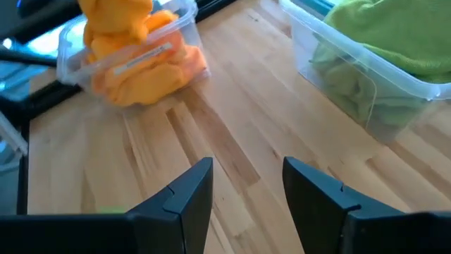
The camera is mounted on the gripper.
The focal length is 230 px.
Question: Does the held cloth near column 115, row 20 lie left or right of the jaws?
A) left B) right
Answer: A

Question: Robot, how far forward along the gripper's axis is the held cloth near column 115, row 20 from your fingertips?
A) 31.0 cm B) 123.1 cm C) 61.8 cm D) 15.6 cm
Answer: A

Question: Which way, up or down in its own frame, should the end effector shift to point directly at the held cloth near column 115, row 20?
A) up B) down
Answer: A

